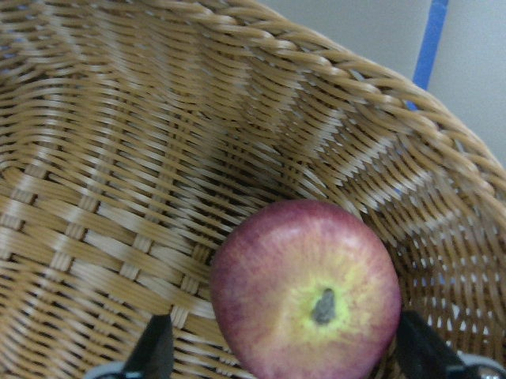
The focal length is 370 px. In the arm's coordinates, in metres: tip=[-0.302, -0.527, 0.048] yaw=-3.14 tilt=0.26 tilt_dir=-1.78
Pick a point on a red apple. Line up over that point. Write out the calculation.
Red apple: at (306, 294)
Going straight down, the gripper lands at: (281, 322)
Offset right in the picture ≈ 0.007 m
Offset up in the picture ≈ 0.016 m
Picture right, in the arm's axes = (cos(yaw), sin(yaw)) = (cos(-3.14), sin(-3.14)) = (-1.000, -0.002)
Picture up, in the arm's axes = (-sin(yaw), cos(yaw)) = (0.002, -1.000)
Move = offset right * picture right + offset up * picture up = 0.007 * (-1.000, -0.002) + 0.016 * (0.002, -1.000) = (-0.007, -0.016) m
Goal = tip + move = (-0.302, -0.527) + (-0.007, -0.016) = (-0.309, -0.543) m
Length of the move = sqrt((-0.007)^2 + (-0.016)^2) = 0.017 m
Lined up before moving (within 0.02 m)? 0.017 < 0.02, so yes
